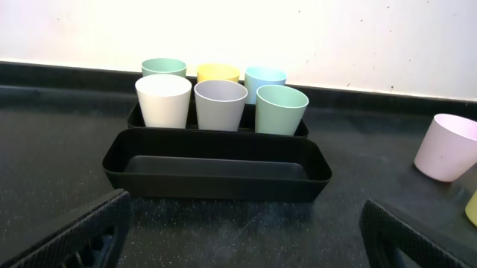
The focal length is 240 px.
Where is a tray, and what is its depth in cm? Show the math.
Location: (216, 185)
Edges: (103, 161), (329, 168)
Apparent size = √((329 - 103)² + (168 - 161)²) = 226 px
Physical size ≈ 26.4 cm
Distance = focal length × physical size / apparent size = 240 × 26.4 / 226 = 28.0 cm
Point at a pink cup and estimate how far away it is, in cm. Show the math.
Location: (447, 146)
Edges: (438, 179), (462, 118)
Apparent size = √((462 - 438)² + (179 - 118)²) = 66 px
Physical size ≈ 10.1 cm
Distance = focal length × physical size / apparent size = 240 × 10.1 / 66 = 36.7 cm
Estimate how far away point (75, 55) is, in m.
0.445
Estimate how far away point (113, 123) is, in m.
0.401
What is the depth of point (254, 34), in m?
0.427
